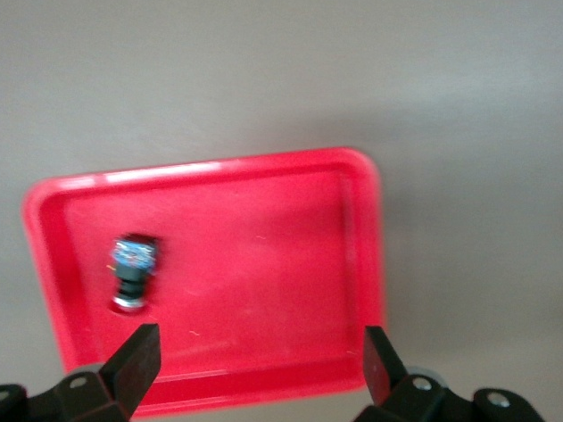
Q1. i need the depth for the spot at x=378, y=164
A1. 35.7 cm

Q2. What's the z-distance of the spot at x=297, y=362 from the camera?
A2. 39.6 cm

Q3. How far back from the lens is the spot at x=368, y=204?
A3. 33.6 cm

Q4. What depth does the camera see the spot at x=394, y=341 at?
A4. 40.1 cm

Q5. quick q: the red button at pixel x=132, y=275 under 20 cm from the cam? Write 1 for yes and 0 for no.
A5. 0

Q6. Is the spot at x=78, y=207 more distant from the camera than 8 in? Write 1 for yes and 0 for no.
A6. 1

